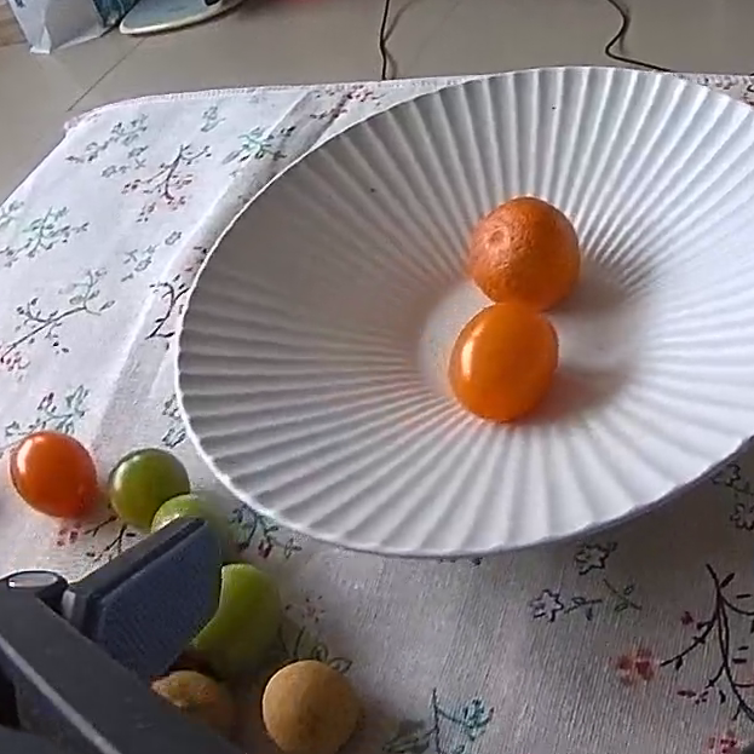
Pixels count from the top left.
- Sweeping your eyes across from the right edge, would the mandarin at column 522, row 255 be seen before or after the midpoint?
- before
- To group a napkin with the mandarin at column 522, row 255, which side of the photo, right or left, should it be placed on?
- right
